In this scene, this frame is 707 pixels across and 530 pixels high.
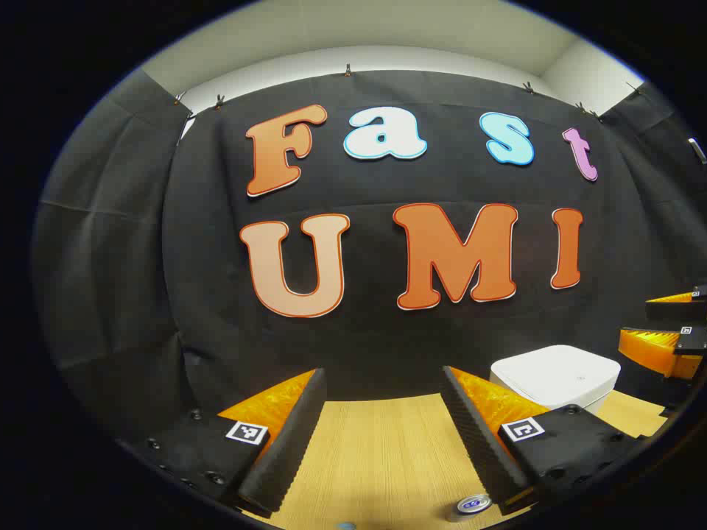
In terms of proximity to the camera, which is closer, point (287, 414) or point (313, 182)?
point (287, 414)

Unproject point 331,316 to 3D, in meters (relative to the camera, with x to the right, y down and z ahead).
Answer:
(-0.061, 0.154, 0.613)

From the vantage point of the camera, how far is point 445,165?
55.8cm

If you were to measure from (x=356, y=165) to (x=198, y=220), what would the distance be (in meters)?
0.55

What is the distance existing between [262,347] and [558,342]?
0.93 m

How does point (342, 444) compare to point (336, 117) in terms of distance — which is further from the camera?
point (336, 117)

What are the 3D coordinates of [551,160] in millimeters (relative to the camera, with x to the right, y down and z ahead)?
(569, -361, 443)

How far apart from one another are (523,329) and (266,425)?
74.3 cm

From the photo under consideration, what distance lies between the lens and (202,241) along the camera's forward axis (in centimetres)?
66.1

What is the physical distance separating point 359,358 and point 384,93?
90.8 centimetres

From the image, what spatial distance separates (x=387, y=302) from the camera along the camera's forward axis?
592mm

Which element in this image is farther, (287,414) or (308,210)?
(308,210)

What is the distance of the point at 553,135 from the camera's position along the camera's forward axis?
1.375 ft

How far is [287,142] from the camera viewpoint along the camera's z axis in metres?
0.60

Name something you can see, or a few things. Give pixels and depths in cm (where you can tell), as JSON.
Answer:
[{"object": "pop can", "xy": [472, 506]}, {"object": "black cloth wall", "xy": [380, 346], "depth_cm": 60.3}]

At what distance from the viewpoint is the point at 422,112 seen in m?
0.55

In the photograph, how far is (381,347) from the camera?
1.976 ft

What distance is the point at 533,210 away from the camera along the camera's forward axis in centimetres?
51.1
